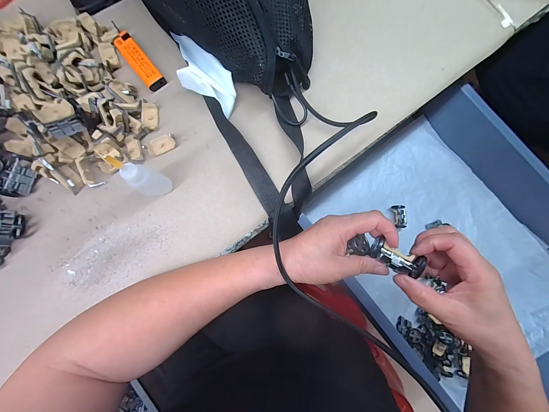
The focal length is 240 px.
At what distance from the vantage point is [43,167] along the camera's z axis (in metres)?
0.270

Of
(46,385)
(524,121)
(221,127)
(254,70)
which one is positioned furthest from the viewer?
(524,121)

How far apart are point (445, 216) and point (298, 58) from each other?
0.491 m

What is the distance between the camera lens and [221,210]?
0.282 metres

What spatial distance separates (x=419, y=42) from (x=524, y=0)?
0.152 metres

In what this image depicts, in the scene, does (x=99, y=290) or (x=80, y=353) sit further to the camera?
(x=99, y=290)

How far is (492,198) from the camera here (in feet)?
1.775

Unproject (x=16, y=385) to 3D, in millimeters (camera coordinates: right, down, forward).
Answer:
(-193, 134, 182)

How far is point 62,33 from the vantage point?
0.989 ft

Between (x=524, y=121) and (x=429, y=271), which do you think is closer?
(x=429, y=271)

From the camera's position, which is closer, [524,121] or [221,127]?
[221,127]

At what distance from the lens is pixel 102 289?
27.4 centimetres

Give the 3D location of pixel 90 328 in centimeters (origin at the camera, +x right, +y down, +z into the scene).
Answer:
(-15.9, 10.6, 21.1)

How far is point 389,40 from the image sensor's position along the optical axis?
1.042 feet

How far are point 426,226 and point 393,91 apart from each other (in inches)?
14.11

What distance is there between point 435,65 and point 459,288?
0.879 feet

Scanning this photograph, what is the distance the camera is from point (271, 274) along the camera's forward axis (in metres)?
0.238

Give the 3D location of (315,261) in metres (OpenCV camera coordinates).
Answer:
(0.039, 0.053, 0.234)

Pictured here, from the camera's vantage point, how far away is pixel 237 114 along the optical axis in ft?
0.975

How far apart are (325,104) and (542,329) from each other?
2.079 ft

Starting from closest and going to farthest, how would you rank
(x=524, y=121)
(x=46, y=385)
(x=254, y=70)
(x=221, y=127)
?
(x=46, y=385), (x=254, y=70), (x=221, y=127), (x=524, y=121)

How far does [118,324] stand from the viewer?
20.9cm

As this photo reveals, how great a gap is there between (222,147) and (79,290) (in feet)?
0.748
